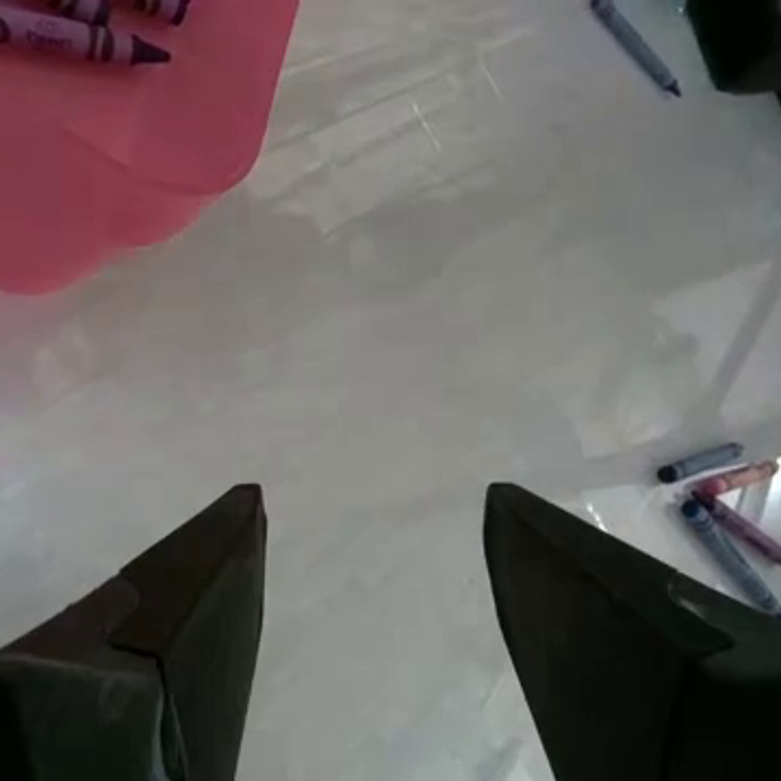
Question: left or right: which way does the blue crayon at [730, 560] go to reach the pink tray at [22, 161]?
[1] left
[2] right
Answer: [1] left

Question: Tell me if the pink tray at [22, 161] is up or down from the blue crayon in this photo.
[1] up
[2] down
Answer: [1] up

Question: Moving the gripper 0.01 metres ahead, are its fingertips left short of the pink tray at [22, 161]?
[1] No
[2] Yes
Answer: [2] Yes

Question: Pick farther or closer: relative to the camera, which way must the blue crayon move to reach the pink tray at [22, 161]?
[1] closer
[2] farther
Answer: [1] closer

